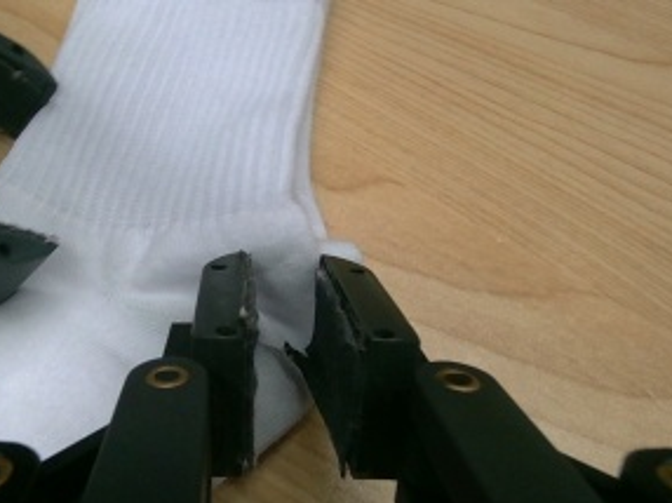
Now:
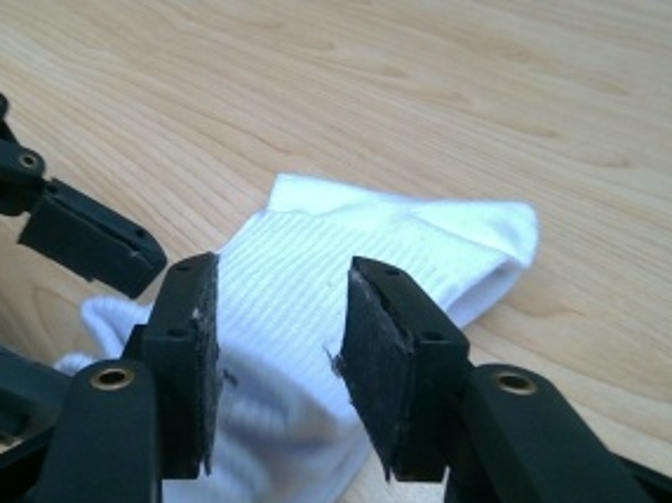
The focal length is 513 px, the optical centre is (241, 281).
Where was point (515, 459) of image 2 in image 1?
on the gripper
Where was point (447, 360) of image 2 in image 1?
on the gripper
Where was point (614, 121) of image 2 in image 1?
out of view
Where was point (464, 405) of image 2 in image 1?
on the gripper
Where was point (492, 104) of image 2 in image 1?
out of view
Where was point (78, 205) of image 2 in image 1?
moved
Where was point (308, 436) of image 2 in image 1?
moved
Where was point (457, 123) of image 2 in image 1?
out of view
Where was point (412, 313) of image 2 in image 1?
on the gripper
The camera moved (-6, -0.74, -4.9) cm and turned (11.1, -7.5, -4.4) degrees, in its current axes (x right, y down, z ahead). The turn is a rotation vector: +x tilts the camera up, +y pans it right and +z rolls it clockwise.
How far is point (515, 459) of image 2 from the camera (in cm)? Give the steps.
Match in image 1: it moves with the camera, so can't triangulate
Depth ≈ 5.5 cm
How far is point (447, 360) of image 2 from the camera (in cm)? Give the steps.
Match in image 1: it moves with the camera, so can't triangulate
Depth ≈ 7.0 cm
